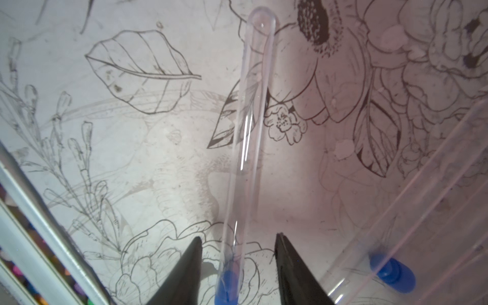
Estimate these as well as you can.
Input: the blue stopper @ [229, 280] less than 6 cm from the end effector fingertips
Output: yes
